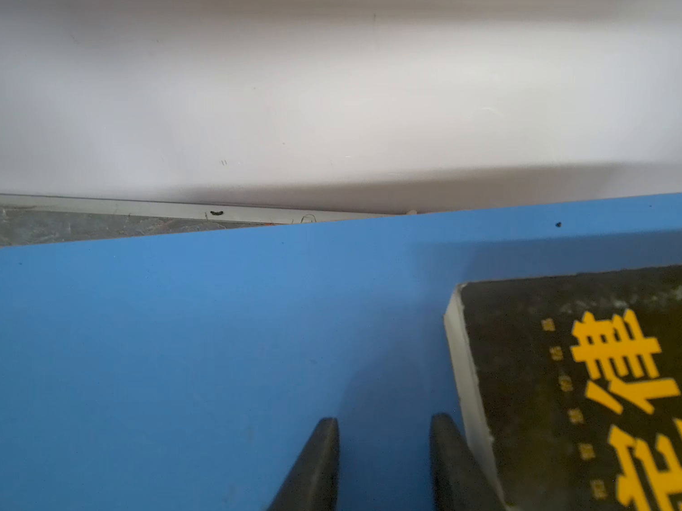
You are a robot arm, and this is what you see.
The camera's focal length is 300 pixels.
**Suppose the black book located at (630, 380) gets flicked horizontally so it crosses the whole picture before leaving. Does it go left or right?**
left

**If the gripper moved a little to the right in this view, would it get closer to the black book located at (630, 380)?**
yes

